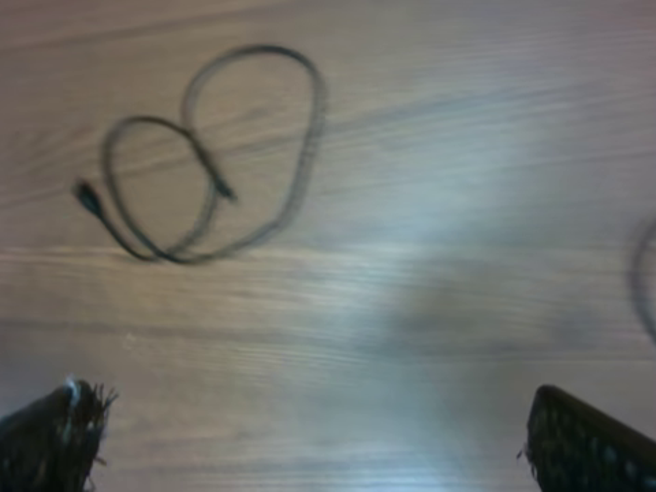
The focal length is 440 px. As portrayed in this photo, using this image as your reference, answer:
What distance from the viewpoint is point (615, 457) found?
0.225ft

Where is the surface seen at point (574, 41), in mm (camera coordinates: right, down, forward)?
(183, -152, 328)

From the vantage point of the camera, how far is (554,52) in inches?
13.03

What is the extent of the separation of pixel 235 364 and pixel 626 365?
30.5cm

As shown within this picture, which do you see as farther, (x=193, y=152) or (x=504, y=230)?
(x=193, y=152)

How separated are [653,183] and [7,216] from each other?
579 mm

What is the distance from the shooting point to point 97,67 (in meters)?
0.425

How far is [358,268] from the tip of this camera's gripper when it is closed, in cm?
27.2

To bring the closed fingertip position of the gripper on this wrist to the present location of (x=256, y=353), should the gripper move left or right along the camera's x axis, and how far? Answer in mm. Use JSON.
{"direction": "left", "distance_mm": 61}

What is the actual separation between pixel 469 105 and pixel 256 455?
34.2cm

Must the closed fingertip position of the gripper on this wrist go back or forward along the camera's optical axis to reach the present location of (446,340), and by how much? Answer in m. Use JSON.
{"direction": "forward", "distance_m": 0.254}

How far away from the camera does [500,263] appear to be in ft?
1.115

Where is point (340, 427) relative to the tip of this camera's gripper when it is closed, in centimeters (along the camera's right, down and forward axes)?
(1.2, 11.6, 27.4)

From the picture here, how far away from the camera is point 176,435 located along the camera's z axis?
0.404 meters

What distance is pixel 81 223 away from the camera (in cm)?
42.8

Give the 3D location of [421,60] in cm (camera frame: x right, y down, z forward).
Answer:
(7.5, -14.8, 35.4)

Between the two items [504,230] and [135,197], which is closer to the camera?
[504,230]

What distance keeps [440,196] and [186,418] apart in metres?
0.298

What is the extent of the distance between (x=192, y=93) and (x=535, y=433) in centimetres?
39.3

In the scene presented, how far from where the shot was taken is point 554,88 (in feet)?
1.087

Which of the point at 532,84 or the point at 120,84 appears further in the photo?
the point at 120,84

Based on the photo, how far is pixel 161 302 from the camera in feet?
1.336

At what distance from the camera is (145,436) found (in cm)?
41.2

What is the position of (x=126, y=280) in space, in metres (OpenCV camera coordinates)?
(-0.191, 0.033, 0.416)

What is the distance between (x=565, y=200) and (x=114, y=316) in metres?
0.404
